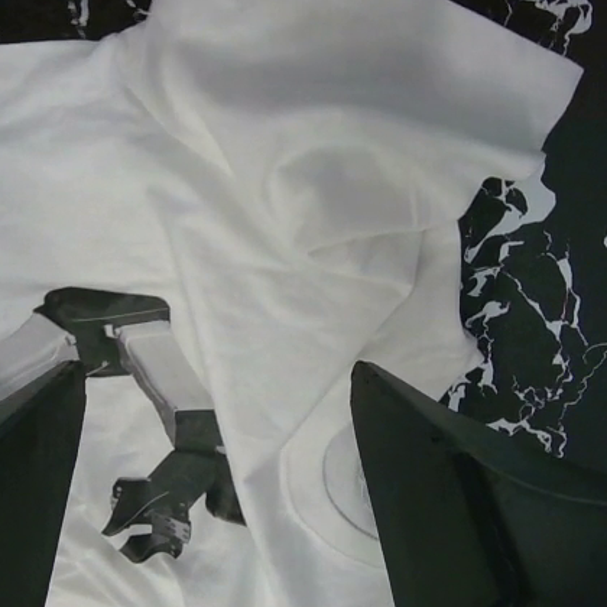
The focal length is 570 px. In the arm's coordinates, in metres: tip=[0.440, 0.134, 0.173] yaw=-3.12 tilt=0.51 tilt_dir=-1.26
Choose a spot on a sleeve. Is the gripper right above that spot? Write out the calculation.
Sleeve: at (356, 101)
Where the gripper would land: (265, 229)
Offset right in the image ≈ 0.039 m
Offset up in the image ≈ 0.062 m
Image right, in the arm's axes = (cos(yaw), sin(yaw)) = (cos(-3.12), sin(-3.12)) = (-1.000, -0.022)
Image up, in the arm's axes = (-sin(yaw), cos(yaw)) = (0.022, -1.000)
Move = offset right × image right + offset up × image up = 0.039 × (-1.000, -0.022) + 0.062 × (0.022, -1.000) = (-0.038, -0.063) m
Goal = tip + move = (0.440, 0.134) + (-0.038, -0.063) = (0.402, 0.071) m
Length of the move = √((-0.038)² + (-0.063)²) = 0.074 m
Lined up (within 0.02 m)? 0.074 ≥ 0.02, so no
